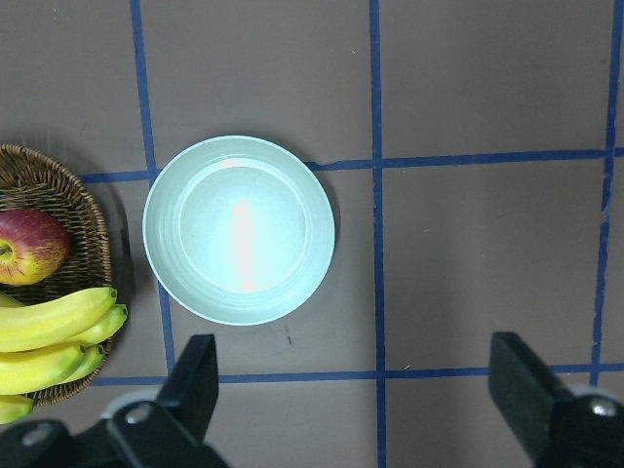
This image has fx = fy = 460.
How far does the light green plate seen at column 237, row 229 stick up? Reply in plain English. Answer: The light green plate seen at column 237, row 229 stands 0.9 inches high.
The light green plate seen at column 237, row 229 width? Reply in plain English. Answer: Side to side, the width of the light green plate seen at column 237, row 229 is about 7.8 inches.
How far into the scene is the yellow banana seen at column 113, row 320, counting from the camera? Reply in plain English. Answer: The distance from the camera to the yellow banana seen at column 113, row 320 is 17.3 inches.
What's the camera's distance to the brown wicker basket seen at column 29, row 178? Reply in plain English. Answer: The estimated depth of the brown wicker basket seen at column 29, row 178 from the camera is 18.7 inches.
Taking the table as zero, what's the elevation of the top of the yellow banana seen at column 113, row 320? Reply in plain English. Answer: The top of the yellow banana seen at column 113, row 320 is 3.1 inches above the table.
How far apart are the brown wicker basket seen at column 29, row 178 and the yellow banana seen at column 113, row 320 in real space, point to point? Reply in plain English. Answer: The yellow banana seen at column 113, row 320 lies at a distance from the brown wicker basket seen at column 29, row 178 of about 7.0 inches.
